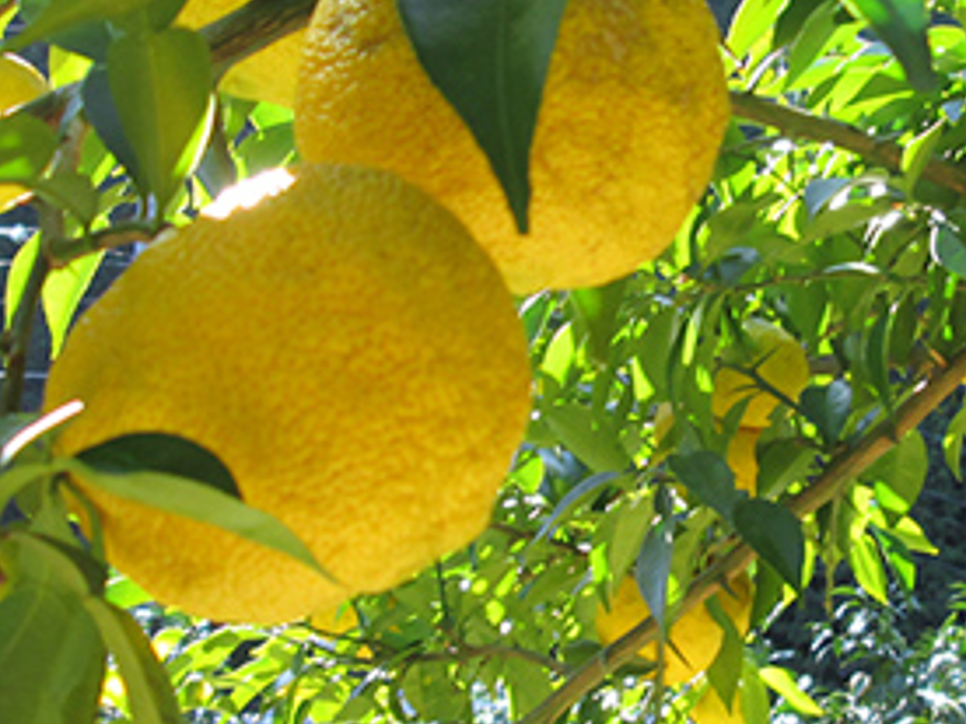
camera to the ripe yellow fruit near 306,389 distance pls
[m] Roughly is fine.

0.29 meters

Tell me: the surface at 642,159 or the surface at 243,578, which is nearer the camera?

The surface at 243,578

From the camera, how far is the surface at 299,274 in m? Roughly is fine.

0.29 meters

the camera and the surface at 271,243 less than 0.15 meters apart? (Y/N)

N

